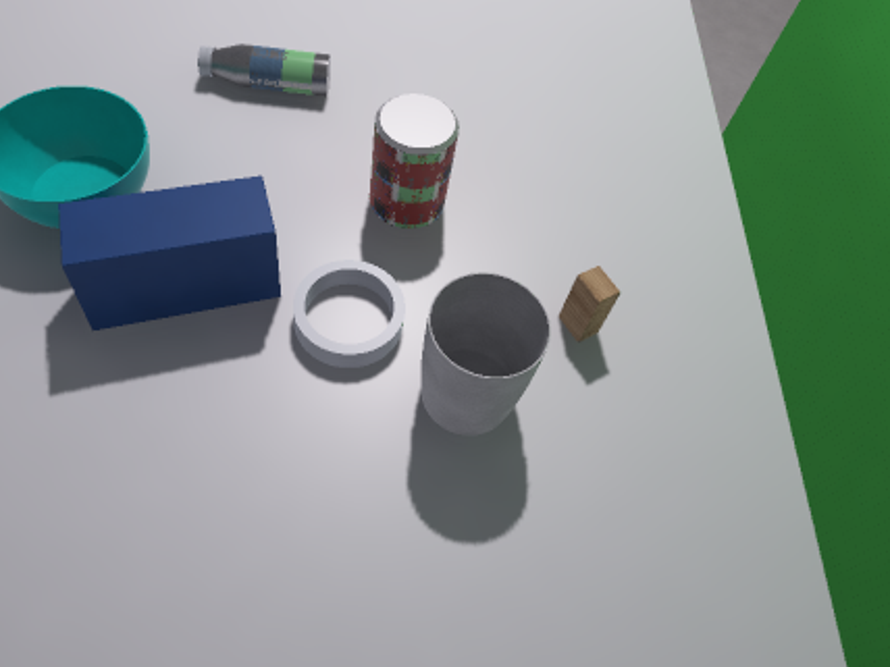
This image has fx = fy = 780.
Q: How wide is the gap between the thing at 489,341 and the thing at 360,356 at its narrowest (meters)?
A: 0.033
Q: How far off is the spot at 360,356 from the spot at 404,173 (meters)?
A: 0.165
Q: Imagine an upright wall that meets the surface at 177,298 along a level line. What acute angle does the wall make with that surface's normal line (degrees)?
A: 90
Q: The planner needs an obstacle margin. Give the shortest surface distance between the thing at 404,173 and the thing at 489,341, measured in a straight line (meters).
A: 0.131
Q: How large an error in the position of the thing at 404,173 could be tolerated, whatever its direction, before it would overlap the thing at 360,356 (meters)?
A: 0.064
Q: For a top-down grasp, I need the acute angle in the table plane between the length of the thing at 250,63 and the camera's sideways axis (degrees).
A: 2
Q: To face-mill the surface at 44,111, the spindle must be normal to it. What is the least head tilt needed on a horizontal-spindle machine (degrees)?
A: 9
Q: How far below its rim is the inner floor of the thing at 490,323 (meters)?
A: 0.108
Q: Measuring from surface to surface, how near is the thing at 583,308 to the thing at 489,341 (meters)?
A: 0.072
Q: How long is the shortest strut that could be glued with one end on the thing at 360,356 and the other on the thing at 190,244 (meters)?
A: 0.016
